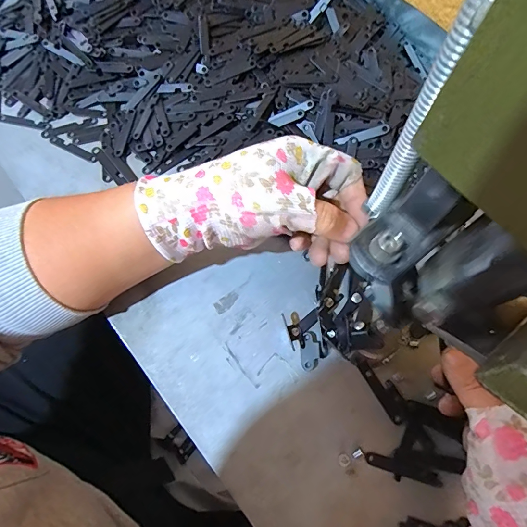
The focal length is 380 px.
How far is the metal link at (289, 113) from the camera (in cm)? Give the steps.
Edges: (269, 123), (314, 103)
Actual size ≈ 4.5 cm
Size in the image = √((314 − 269)² + (123 − 103)²) = 49 px
Depth = focal length × actual size ÷ size in the image = 380 × 4.5 ÷ 49 = 34.9 cm
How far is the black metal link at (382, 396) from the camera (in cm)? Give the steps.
Edges: (360, 360), (401, 423)
Actual size ≈ 5.6 cm
Size in the image = √((401 − 360)² + (423 − 360)²) = 75 px
Depth = focal length × actual size ÷ size in the image = 380 × 5.6 ÷ 75 = 28.4 cm
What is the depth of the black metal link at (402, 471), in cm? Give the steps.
Edges: (365, 460), (441, 482)
Actual size ≈ 5.6 cm
Size in the image = √((441 − 365)² + (482 − 460)²) = 79 px
Depth = focal length × actual size ÷ size in the image = 380 × 5.6 ÷ 79 = 26.9 cm
